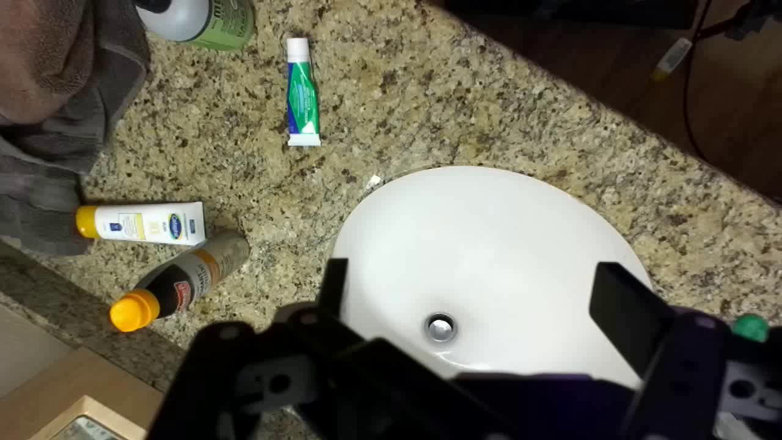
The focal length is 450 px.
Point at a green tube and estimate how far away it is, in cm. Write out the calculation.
Pixel: (303, 101)
Edge pixels: (300, 38), (304, 146)
Size in pixels = √((304 - 300)² + (146 - 38)²) = 108 px
True size ≈ 11.7 cm
Distance from the camera = focal length · true size / size in pixels = 450 · 11.7 / 108 = 48.8 cm
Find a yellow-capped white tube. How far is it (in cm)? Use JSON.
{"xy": [146, 223], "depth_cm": 56.0}
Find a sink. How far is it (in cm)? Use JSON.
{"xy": [489, 244], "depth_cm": 53.5}
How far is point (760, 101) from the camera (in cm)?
114.6
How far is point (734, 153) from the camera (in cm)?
118.7
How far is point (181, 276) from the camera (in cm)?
45.2
